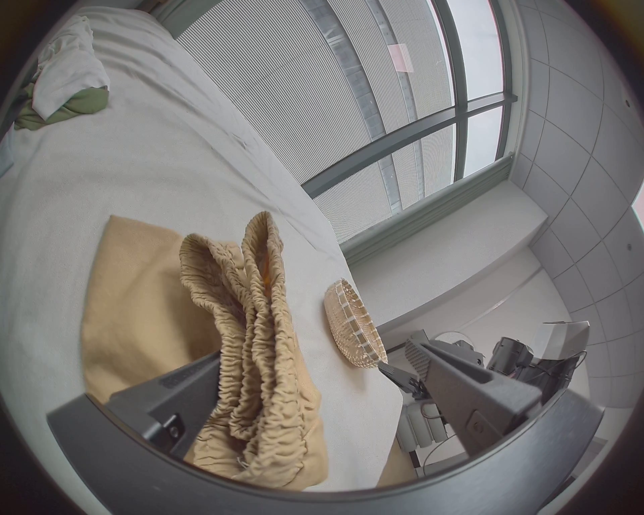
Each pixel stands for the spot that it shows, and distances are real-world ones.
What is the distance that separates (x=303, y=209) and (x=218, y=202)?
0.590m

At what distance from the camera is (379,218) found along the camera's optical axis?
5.762 feet

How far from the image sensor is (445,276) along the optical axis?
1640 millimetres

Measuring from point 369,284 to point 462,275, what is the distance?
105.6 cm

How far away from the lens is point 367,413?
0.336m

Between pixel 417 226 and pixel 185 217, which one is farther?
pixel 417 226

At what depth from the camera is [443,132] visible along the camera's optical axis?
114.5 cm

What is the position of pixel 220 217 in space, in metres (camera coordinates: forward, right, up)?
(0.257, -0.166, 0.066)

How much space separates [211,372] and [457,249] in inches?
88.51

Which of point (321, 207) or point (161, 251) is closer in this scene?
point (161, 251)

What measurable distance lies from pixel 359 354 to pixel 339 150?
1339 mm

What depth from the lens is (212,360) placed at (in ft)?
0.211

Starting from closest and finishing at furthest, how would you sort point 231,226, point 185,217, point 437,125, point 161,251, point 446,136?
point 161,251, point 185,217, point 231,226, point 437,125, point 446,136

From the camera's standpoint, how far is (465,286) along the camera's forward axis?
5.632 ft

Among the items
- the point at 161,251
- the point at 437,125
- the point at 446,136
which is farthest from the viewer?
the point at 446,136

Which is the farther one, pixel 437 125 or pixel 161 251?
pixel 437 125

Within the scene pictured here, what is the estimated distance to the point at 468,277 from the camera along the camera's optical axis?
1.538 m

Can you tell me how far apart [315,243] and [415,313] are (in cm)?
176.6

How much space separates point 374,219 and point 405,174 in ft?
1.770

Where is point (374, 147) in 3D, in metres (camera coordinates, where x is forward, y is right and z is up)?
(1.163, 0.409, 0.840)

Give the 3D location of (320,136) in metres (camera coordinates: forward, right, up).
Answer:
(1.075, -0.003, 0.850)

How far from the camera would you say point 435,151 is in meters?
1.284

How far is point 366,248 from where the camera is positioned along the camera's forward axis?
185.2 centimetres
